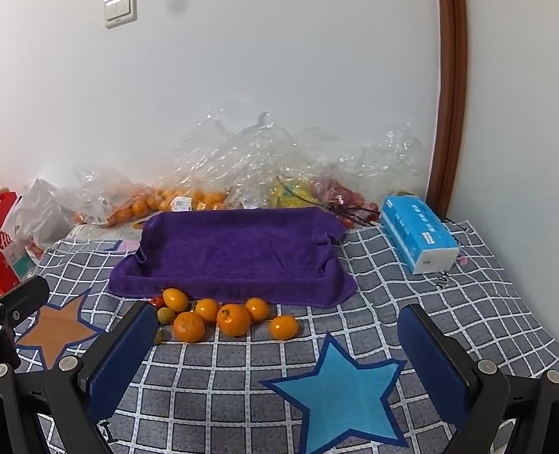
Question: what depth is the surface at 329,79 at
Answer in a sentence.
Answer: The surface at 329,79 has a depth from the camera of 57.6 cm.

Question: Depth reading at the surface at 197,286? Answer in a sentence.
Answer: The surface at 197,286 has a depth from the camera of 39.8 cm.

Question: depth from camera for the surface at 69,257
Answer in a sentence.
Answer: By my estimate, the surface at 69,257 is 47.7 cm from the camera.

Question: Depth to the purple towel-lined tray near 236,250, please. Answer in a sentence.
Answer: The purple towel-lined tray near 236,250 appears at a camera distance of 50.6 cm.

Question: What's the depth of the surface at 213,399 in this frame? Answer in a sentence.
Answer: The z-distance from the camera to the surface at 213,399 is 26.7 cm.

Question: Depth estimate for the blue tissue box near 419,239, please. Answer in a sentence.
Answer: Looking through the camera, the blue tissue box near 419,239 is about 41.4 cm away.

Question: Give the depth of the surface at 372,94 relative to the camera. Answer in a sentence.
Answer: Seen from the camera, the surface at 372,94 lies at a depth of 59.4 cm.

